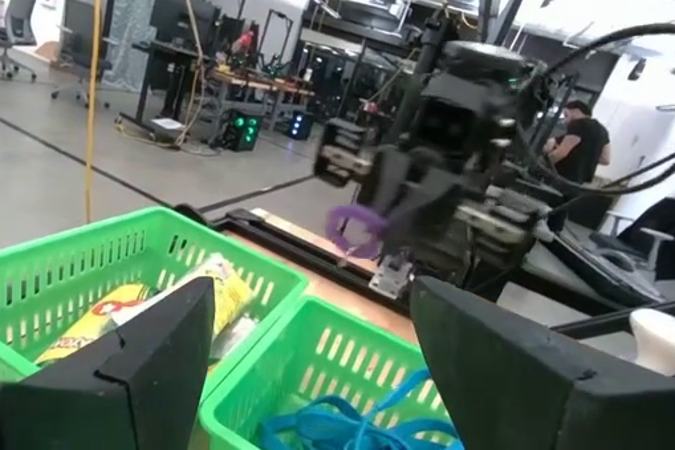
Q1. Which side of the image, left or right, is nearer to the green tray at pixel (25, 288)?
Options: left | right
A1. left

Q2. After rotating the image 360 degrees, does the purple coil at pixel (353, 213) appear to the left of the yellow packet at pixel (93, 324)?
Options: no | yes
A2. no

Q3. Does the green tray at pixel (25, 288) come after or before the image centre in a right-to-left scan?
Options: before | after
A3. after

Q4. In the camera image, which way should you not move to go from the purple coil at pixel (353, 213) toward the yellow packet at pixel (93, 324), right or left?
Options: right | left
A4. right

